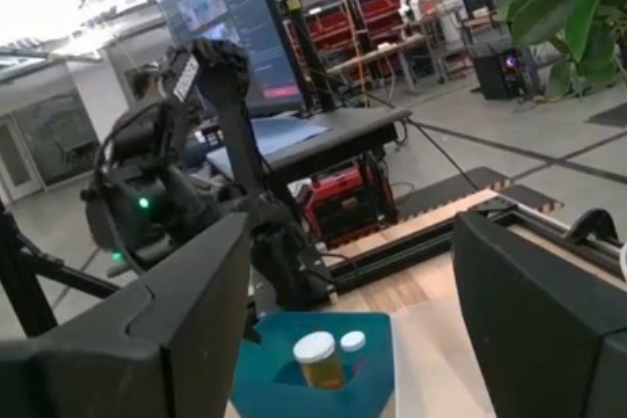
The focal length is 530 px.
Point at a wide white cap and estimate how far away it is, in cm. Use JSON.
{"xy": [315, 346], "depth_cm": 57.6}
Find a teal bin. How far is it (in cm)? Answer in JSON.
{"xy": [276, 402], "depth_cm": 55.7}
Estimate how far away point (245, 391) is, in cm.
57.9
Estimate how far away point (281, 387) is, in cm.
54.3
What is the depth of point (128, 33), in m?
5.039
